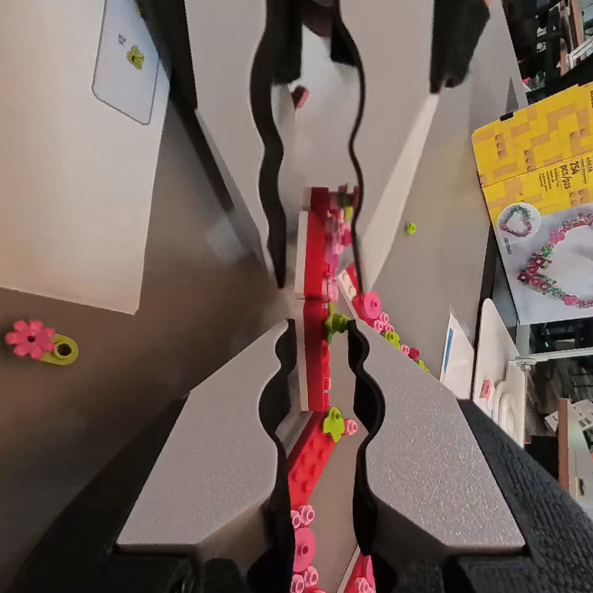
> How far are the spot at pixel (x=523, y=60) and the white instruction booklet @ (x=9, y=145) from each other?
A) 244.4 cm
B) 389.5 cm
B
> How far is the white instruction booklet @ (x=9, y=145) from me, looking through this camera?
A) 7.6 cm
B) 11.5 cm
B
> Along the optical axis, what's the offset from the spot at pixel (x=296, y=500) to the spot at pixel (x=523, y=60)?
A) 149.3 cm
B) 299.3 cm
B
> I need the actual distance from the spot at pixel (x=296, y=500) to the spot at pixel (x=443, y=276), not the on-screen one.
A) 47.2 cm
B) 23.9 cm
B
